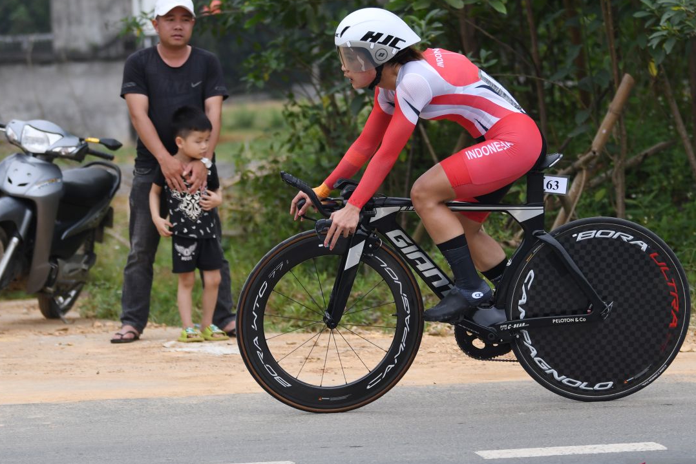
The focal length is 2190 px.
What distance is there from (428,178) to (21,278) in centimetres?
666

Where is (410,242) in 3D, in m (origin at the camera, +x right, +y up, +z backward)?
(0.29, -0.05, -10.16)

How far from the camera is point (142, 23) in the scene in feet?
66.0

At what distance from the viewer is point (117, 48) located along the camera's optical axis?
158 ft

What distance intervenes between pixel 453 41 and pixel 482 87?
28.8 feet

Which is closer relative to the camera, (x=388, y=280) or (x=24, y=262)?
(x=388, y=280)

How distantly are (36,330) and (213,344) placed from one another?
2656 mm

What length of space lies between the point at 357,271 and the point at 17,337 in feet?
17.9

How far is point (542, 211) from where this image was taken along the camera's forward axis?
10.0 meters

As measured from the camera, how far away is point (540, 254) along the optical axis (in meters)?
10.1

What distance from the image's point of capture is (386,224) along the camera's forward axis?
1000cm

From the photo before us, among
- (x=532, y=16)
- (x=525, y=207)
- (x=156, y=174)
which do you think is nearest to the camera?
(x=525, y=207)

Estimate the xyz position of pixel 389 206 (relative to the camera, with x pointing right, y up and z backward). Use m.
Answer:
(0.19, 0.12, -9.90)

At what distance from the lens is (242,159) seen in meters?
21.5

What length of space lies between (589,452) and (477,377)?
3.13 meters

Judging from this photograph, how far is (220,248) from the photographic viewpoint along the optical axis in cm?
1427

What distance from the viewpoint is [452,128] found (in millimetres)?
20295

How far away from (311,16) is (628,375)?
824cm

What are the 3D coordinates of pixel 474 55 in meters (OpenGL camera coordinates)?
(1.03, 1.44, -17.84)

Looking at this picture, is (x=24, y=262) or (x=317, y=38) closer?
(x=24, y=262)

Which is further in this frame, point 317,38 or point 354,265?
point 317,38

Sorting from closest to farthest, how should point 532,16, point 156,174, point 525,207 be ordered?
point 525,207 < point 156,174 < point 532,16

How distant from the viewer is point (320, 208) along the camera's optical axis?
9930 millimetres
